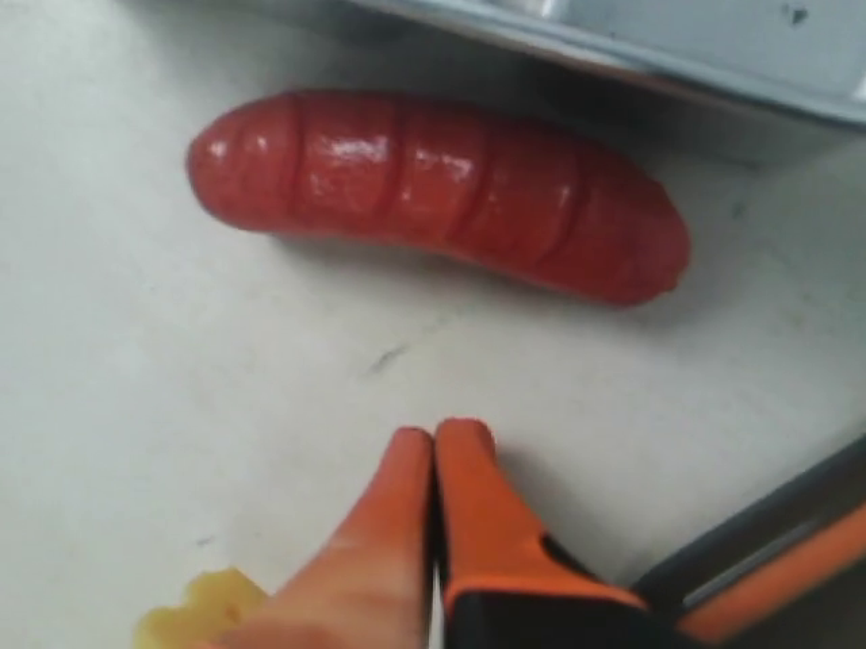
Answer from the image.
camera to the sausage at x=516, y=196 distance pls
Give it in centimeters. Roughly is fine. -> 11 centimeters
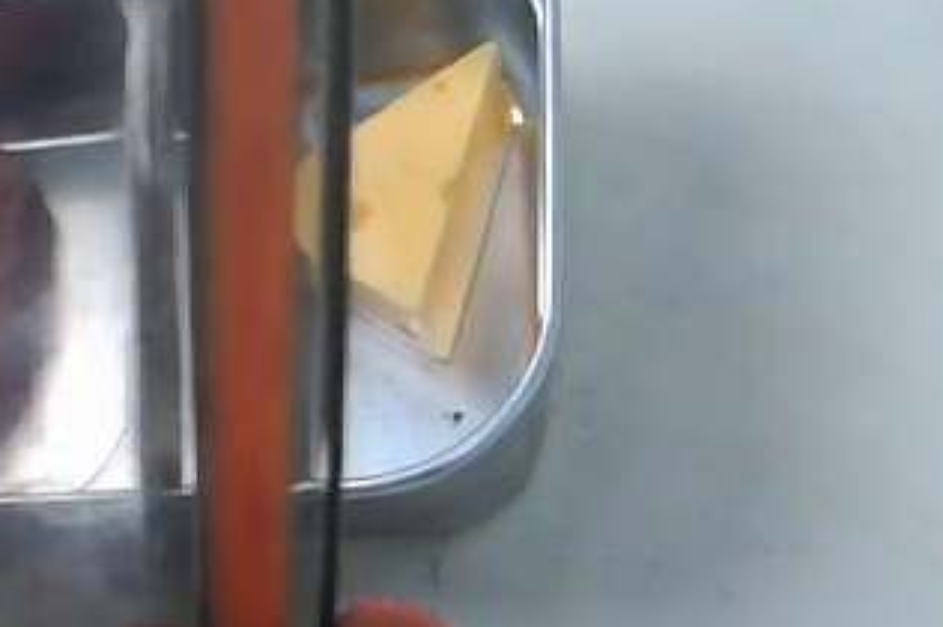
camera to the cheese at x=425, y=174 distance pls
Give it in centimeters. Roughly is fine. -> 33 centimeters
